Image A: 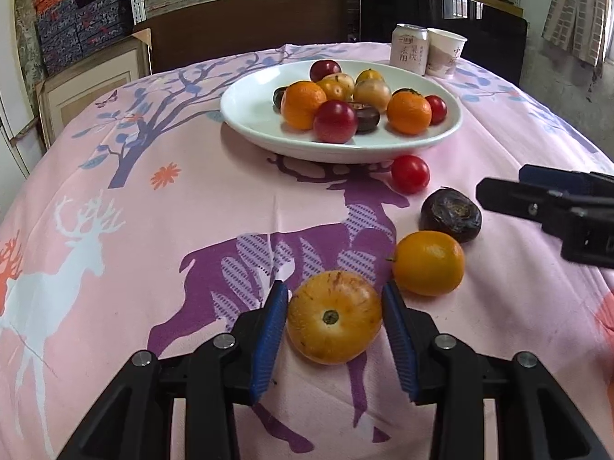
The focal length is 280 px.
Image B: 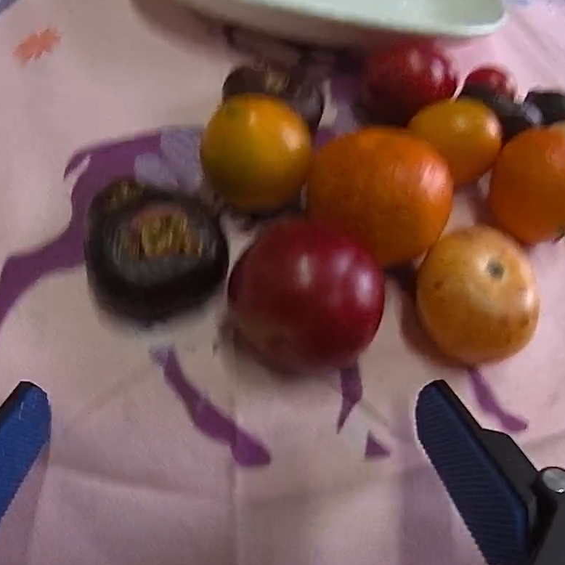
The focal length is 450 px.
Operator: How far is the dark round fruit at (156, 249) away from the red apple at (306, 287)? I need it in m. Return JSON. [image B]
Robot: {"result_m": 0.045}
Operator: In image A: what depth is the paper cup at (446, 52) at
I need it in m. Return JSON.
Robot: {"result_m": 0.391}
